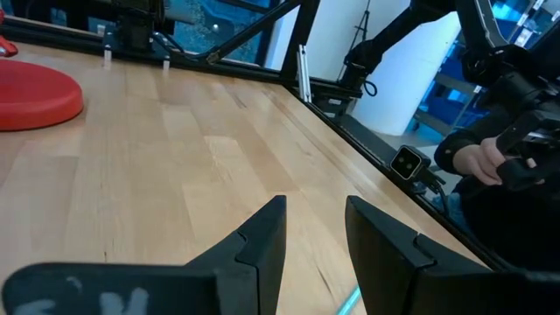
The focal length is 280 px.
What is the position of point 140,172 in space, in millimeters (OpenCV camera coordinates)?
(-156, 14, 309)

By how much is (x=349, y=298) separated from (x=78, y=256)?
22.1cm

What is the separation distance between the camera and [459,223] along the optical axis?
41.8cm

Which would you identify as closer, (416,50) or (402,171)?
(402,171)

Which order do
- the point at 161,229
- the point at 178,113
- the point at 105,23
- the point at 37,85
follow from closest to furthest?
the point at 161,229 < the point at 37,85 < the point at 178,113 < the point at 105,23

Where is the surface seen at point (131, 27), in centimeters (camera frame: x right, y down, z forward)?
(-30.9, -27.1, 57.4)

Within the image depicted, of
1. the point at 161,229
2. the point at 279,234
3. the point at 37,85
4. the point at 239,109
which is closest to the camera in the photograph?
the point at 279,234

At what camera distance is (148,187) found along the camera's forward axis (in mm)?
294

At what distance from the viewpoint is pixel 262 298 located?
2.58 inches

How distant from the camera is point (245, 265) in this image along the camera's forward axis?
0.188ft

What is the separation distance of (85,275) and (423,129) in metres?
4.195

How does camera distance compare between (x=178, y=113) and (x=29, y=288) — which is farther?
(x=178, y=113)

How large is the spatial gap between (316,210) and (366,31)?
387.6 cm

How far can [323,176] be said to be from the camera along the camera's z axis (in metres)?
0.425

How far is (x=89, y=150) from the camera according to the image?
31.5 cm

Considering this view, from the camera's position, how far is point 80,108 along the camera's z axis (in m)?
0.371

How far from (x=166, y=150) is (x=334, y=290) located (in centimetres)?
25.6

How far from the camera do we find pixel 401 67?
3.093 m

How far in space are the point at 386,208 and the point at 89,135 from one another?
398 millimetres

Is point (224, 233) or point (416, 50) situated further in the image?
point (416, 50)

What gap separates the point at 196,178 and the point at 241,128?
0.561ft

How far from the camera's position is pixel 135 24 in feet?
1.882

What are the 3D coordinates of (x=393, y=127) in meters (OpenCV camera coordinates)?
(1.341, -0.397, 3.421)
